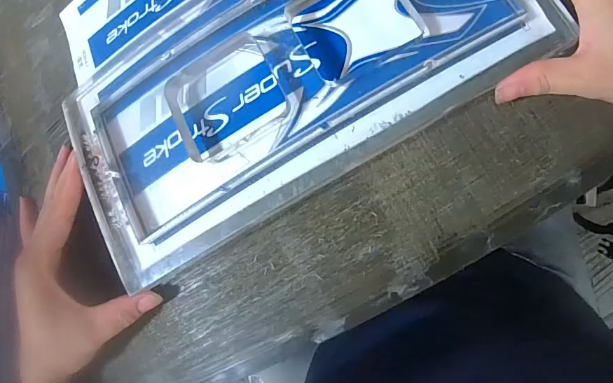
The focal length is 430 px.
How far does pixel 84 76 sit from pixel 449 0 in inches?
10.70

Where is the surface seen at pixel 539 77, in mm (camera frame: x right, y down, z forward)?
(125, -63, 203)

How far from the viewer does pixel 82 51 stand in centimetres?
30.4

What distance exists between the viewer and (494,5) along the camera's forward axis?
0.747 ft

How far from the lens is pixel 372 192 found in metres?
0.248

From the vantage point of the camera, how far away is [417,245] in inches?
9.42

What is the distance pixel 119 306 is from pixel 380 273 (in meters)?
0.167

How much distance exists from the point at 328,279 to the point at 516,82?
15.5cm

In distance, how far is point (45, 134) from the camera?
30.9cm

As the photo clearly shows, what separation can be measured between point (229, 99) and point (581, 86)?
0.212 meters

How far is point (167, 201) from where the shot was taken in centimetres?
26.4

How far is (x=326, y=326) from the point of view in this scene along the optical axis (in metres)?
0.249

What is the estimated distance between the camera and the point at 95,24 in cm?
30.3

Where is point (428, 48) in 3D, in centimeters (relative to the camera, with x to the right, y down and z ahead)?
(6.9, -8.4, 23.4)

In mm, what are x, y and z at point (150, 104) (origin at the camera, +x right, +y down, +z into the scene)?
(-106, -57, 272)

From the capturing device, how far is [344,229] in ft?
0.821

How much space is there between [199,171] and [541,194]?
20.6 centimetres
